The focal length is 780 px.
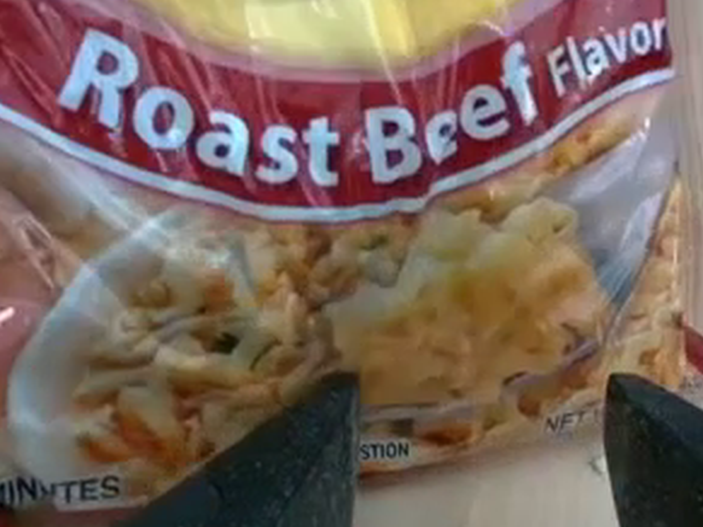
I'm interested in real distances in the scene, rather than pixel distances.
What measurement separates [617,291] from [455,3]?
4.9cm

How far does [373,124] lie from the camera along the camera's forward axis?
105 millimetres

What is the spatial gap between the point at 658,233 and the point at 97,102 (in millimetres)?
82

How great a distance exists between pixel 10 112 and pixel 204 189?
0.025 metres

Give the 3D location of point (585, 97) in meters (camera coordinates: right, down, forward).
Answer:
(0.034, -0.024, 0.111)

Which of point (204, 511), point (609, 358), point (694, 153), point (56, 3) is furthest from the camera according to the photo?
point (694, 153)

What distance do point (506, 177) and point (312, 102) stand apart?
0.029m

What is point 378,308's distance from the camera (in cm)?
10.8

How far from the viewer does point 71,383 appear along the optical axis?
0.101 metres

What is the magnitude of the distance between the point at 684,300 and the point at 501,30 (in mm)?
72

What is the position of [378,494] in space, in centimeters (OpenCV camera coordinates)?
(0.4, 3.5, 11.8)

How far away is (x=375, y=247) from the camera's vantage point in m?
0.107

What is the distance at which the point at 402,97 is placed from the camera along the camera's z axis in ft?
0.345

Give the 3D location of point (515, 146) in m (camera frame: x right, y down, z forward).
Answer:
(0.023, -0.017, 0.109)

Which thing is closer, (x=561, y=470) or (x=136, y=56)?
(x=136, y=56)

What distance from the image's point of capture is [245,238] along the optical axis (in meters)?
0.104

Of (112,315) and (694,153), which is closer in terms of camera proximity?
(112,315)

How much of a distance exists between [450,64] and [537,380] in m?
0.048

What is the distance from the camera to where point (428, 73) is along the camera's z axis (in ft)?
0.347

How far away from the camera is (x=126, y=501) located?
10.5cm

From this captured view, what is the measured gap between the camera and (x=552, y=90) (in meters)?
0.109

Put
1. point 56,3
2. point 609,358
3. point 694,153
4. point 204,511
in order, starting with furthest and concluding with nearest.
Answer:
point 694,153
point 609,358
point 56,3
point 204,511

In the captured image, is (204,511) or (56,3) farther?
(56,3)
